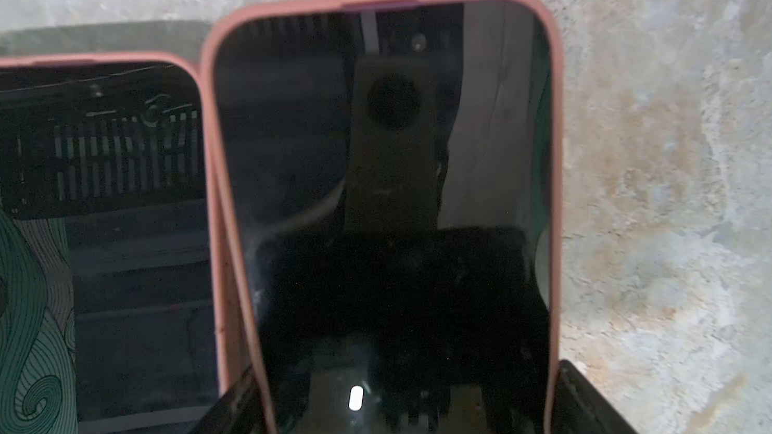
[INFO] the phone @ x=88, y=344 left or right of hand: left
